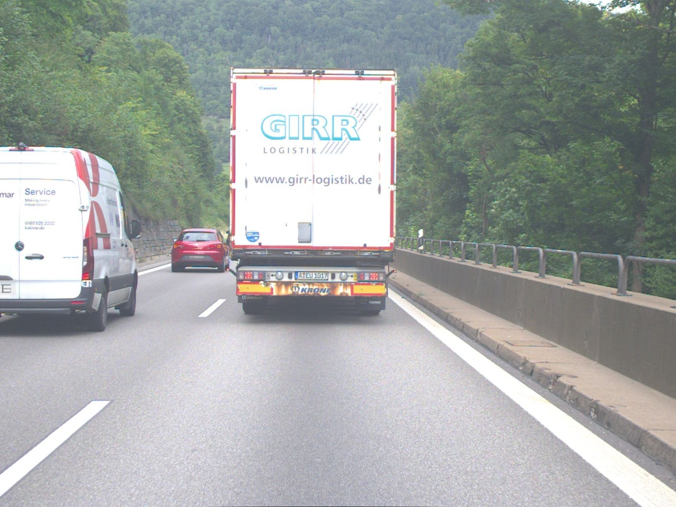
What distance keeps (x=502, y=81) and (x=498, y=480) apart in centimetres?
4748

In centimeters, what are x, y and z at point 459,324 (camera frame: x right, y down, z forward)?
(190, 110, 2276)

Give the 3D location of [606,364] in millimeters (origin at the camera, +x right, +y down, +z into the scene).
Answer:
(2749, 1130, 14836)

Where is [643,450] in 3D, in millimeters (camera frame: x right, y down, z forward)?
(2066, 1325, 9827)

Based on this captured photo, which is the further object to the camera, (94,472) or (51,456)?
(51,456)

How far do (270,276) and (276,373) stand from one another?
6.81m

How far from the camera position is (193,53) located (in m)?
21.2

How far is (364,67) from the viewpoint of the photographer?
21.5 m

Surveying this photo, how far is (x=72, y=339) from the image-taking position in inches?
735

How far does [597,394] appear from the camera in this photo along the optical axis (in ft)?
39.8

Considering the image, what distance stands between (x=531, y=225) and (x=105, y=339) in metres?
33.3

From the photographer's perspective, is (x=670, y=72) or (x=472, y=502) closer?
(x=472, y=502)

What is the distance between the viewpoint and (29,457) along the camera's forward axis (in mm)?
9394

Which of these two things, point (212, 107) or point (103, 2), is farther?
point (103, 2)

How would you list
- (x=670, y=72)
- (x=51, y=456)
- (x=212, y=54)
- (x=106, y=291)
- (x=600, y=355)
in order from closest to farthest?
(x=51, y=456), (x=600, y=355), (x=106, y=291), (x=212, y=54), (x=670, y=72)

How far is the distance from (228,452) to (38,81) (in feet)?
94.1

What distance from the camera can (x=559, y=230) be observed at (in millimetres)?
53099

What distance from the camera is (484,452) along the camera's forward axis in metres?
9.89

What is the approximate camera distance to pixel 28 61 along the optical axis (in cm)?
3642

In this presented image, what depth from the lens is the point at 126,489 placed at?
8.24 metres

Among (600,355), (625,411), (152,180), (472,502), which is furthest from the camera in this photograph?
(152,180)

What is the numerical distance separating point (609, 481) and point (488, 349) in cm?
948

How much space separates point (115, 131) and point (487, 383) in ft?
108
